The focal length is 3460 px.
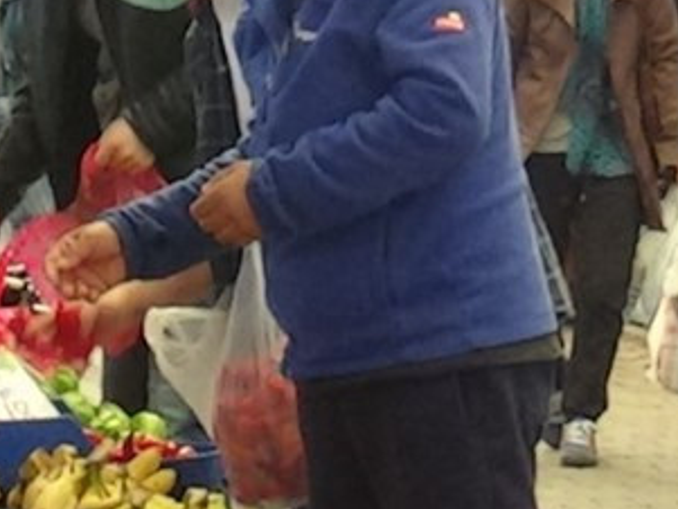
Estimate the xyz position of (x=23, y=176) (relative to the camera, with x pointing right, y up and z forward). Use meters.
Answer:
(-0.63, 0.15, 6.85)

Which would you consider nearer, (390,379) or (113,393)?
(390,379)

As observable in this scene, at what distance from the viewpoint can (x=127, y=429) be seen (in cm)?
586

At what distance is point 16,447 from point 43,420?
0.07m

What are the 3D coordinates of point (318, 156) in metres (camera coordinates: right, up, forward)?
(-0.03, 0.13, 4.56)

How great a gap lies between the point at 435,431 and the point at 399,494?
0.38ft

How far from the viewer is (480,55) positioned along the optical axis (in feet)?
15.3

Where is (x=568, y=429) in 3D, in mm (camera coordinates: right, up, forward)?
(683, -520, 10419)

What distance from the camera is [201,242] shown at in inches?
197

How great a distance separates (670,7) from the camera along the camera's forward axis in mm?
10175

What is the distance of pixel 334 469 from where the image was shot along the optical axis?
4.88 metres

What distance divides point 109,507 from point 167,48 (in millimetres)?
1857

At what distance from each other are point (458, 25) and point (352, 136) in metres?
0.22

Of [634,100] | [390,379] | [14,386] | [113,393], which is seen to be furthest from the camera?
[634,100]

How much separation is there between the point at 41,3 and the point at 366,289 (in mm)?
2211

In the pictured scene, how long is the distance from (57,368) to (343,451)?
3.78 feet

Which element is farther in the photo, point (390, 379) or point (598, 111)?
point (598, 111)

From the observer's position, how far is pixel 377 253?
468 cm

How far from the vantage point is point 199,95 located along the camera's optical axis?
5712mm

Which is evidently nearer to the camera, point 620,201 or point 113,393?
point 113,393

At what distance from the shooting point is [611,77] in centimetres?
1009

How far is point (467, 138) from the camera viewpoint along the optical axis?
4.62 metres

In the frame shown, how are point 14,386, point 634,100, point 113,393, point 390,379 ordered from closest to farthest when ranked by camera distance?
point 390,379
point 14,386
point 113,393
point 634,100
